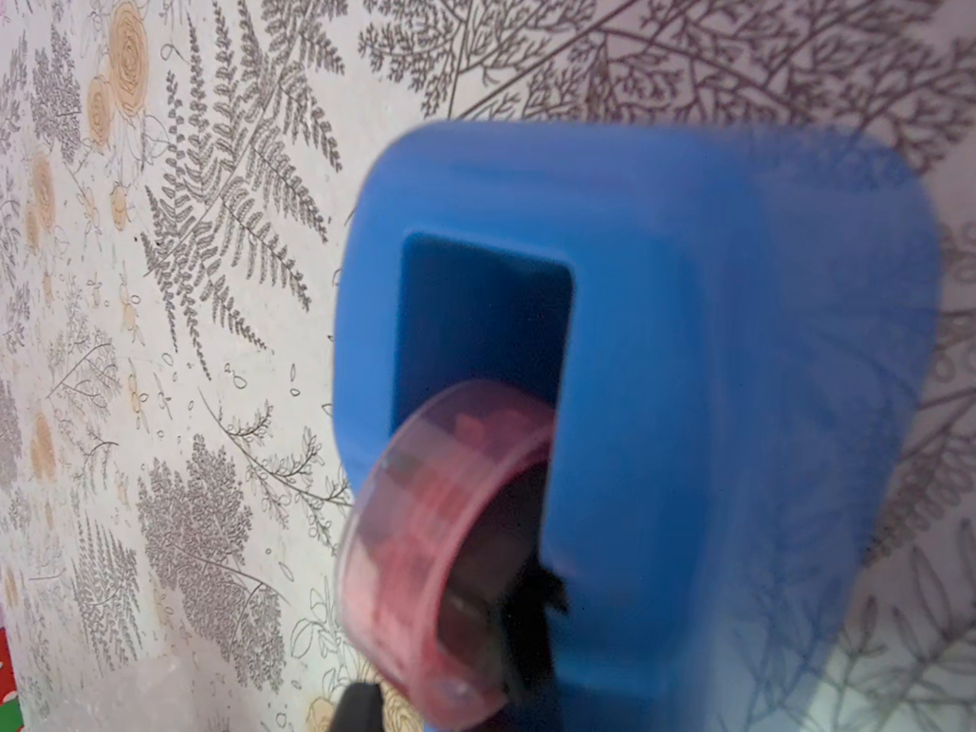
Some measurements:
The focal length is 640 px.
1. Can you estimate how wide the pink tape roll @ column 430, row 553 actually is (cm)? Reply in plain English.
Measured across, the pink tape roll @ column 430, row 553 comes to 2.1 centimetres.
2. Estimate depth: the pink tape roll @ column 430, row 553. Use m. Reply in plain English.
The pink tape roll @ column 430, row 553 has a depth from the camera of 0.065 metres.
